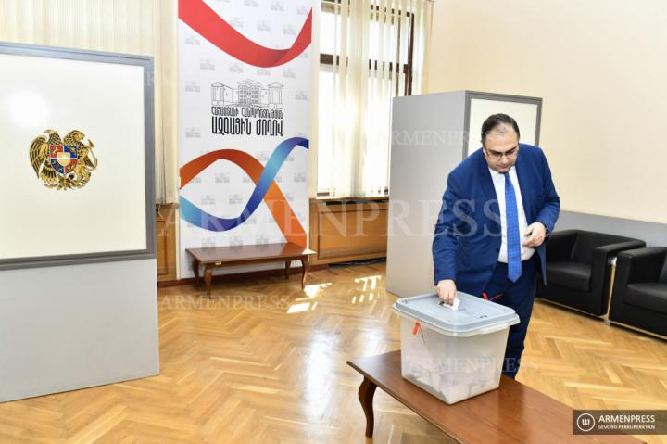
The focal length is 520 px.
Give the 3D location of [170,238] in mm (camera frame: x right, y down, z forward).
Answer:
(-1714, 176, 5477)

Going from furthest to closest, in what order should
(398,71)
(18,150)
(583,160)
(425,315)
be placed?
(398,71)
(583,160)
(18,150)
(425,315)

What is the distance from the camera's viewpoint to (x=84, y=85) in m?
3.00

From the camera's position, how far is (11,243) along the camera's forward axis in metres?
2.95

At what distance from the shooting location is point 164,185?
533 cm

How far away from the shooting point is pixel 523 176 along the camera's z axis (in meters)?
2.47

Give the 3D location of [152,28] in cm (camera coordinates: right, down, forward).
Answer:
(-178, -190, 509)

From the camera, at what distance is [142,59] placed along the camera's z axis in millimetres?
3109

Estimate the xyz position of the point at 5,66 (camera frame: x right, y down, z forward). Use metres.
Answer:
(-1.78, -0.84, 2.81)

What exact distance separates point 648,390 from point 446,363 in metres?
2.10

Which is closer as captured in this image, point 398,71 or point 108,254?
point 108,254

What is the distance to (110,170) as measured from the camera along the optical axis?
315cm

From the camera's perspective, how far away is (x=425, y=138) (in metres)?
4.86

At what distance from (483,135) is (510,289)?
760mm

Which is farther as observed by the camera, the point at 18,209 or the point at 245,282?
the point at 245,282

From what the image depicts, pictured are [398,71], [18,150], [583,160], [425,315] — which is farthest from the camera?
[398,71]

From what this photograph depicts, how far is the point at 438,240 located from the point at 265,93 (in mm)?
3887

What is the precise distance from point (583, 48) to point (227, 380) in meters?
4.88

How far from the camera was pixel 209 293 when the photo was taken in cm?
521

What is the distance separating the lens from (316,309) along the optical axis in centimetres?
500

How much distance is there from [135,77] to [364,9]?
158 inches

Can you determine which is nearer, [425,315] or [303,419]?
[425,315]

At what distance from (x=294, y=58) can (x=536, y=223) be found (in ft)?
13.8
